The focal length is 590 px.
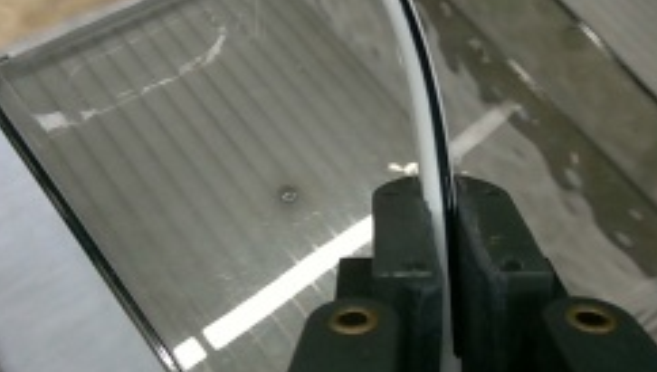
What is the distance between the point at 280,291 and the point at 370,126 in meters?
0.090

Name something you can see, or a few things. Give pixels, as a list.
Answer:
- thin white utensil (424, 115)

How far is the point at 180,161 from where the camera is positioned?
263 millimetres

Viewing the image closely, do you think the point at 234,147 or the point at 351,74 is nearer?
the point at 234,147

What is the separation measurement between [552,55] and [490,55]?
0.135ft

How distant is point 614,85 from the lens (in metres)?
0.220

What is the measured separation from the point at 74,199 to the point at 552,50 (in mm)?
206

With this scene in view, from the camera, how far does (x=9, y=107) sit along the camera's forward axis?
10.49 inches

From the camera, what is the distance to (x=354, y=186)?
0.265m

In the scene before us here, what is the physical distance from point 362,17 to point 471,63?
0.074 metres

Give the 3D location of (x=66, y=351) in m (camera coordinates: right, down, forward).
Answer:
(-0.096, 0.061, 0.227)

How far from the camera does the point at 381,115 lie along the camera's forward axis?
0.283 m

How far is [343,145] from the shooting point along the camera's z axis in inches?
10.79

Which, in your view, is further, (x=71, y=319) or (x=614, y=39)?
(x=614, y=39)

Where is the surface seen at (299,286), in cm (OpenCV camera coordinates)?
(-1.1, 4.1, 24.3)

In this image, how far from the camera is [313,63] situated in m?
0.293

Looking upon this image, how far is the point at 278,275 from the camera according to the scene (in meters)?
0.244

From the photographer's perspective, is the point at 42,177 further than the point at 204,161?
No
